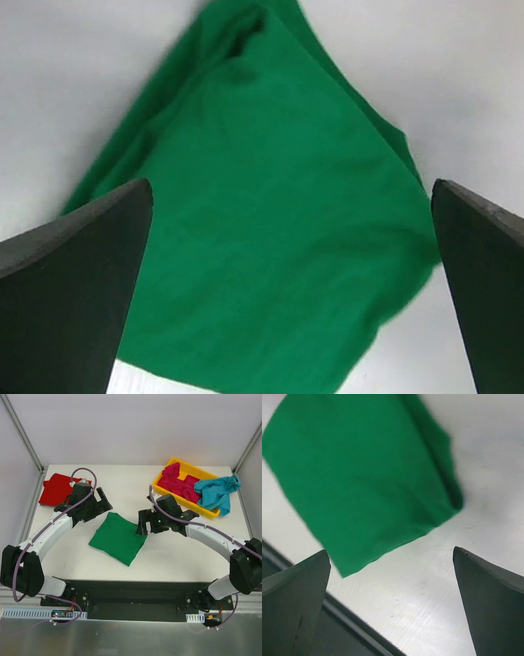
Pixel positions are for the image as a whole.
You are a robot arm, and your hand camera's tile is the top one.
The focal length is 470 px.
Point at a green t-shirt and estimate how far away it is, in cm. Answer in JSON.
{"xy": [271, 248], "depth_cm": 30.8}
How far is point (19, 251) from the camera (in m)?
0.088
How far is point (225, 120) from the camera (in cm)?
27.2
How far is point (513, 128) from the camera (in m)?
0.416
